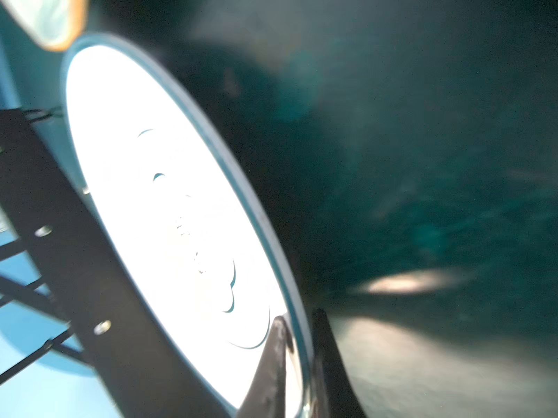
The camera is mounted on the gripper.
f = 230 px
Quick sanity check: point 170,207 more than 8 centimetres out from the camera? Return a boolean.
True
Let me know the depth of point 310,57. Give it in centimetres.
6.1 centimetres.
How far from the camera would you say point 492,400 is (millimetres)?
70 millimetres.
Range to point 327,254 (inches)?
3.5 inches.
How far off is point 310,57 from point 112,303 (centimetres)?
23.5 centimetres.
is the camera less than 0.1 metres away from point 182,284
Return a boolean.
False
